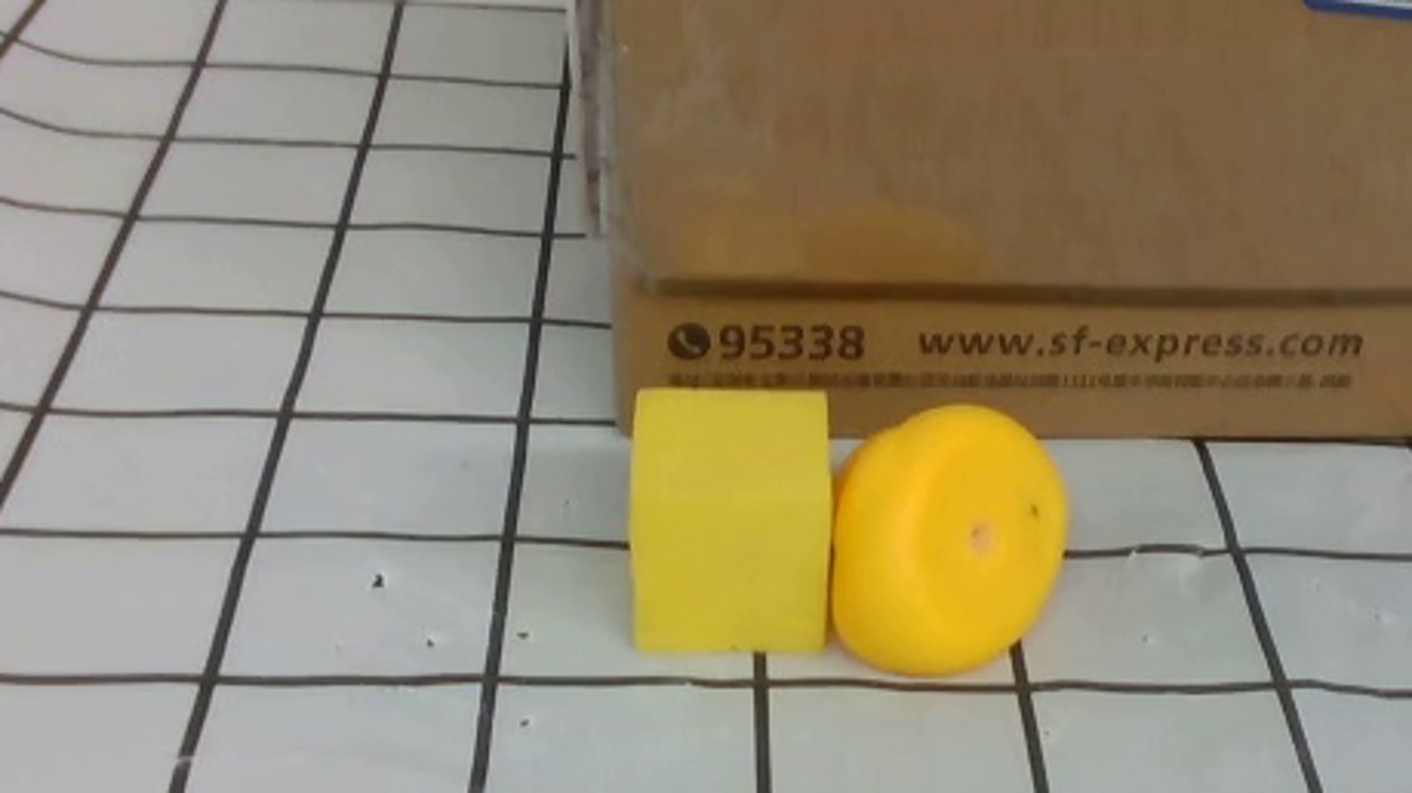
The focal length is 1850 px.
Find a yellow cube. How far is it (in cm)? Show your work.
Location: (730, 465)
Endpoints: (732, 394), (732, 650)
Apparent size = 650 - 394 = 256 px
True size: about 4.8 cm
Distance = focal length * true size / apparent size = 1850 * 4.8 / 256 = 34.7 cm
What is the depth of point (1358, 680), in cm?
35.0
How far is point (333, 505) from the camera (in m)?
0.373
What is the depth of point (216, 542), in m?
0.363
